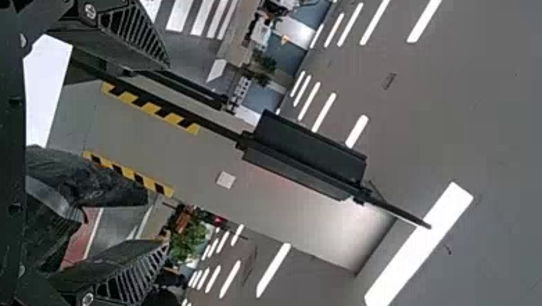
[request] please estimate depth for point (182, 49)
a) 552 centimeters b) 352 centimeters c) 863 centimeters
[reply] b)
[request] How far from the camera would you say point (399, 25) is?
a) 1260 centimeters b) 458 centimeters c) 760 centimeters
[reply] b)
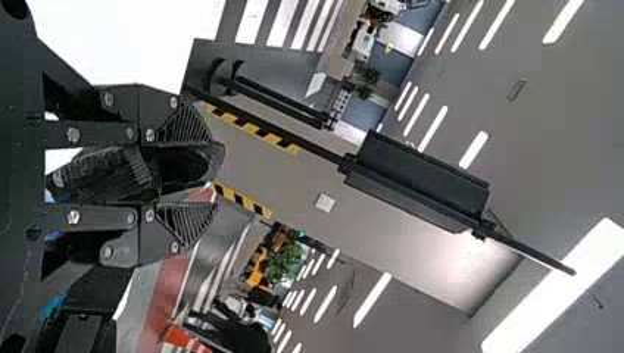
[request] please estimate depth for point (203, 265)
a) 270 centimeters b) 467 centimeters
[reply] b)
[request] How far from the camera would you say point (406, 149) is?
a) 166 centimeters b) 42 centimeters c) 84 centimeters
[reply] a)
